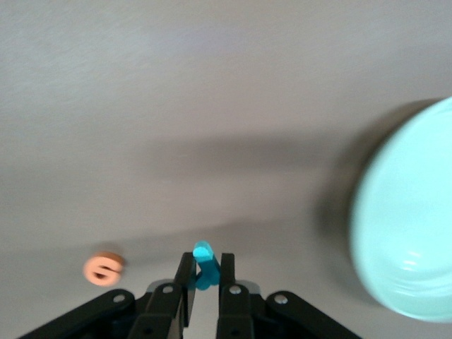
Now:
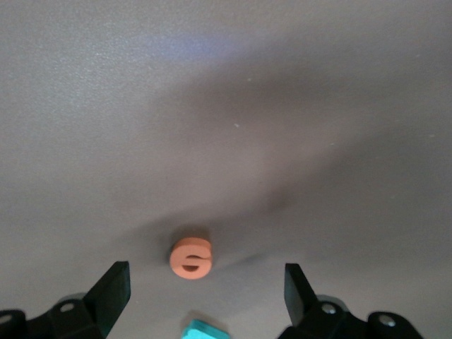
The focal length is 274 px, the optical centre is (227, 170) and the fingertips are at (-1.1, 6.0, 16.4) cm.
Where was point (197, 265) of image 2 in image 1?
[105, 274]
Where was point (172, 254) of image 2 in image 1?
[87, 261]
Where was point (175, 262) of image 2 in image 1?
[88, 268]
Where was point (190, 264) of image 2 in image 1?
[100, 272]
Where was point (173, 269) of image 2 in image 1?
[85, 274]
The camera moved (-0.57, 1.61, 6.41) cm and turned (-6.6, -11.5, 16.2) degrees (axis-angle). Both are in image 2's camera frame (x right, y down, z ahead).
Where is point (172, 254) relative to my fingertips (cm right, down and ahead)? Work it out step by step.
Match in image 1: (87, 261)
Lens distortion: small, but the shift is too small to rely on once the turn is undone
Depth: about 16.3 cm
Right of the camera = (x - centre x) * depth / focal length = (172 - 227) * 16.3 / 274 = -3.3 cm
Down from the camera = (y - centre y) * depth / focal length = (254 - 170) * 16.3 / 274 = 5.0 cm
Offset = (right, down, depth) - fingertips = (-3.3, 5.0, 16.3) - (-1.1, 6.0, 16.4) = (-2.2, -1.0, -0.1) cm
Between the fingers? maybe
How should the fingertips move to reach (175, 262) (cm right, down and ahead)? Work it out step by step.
Match in image 1: (88, 268)
Lens distortion: small
With the camera's turn undone = (88, 268) rotated by (6.6, 11.5, -16.2) degrees = (179, 253)
Shift in y = 253 - 262 = -9 px, too small to triangulate
Depth: about 16.4 cm
Right of the camera = (x - centre x) * depth / focal length = (175 - 227) * 16.4 / 274 = -3.1 cm
Down from the camera = (y - centre y) * depth / focal length = (262 - 170) * 16.4 / 274 = 5.5 cm
Offset = (right, down, depth) - fingertips = (-3.1, 5.5, 16.4) - (-1.1, 6.0, 16.4) = (-2.0, -0.5, 0.0) cm
Between the fingers? maybe
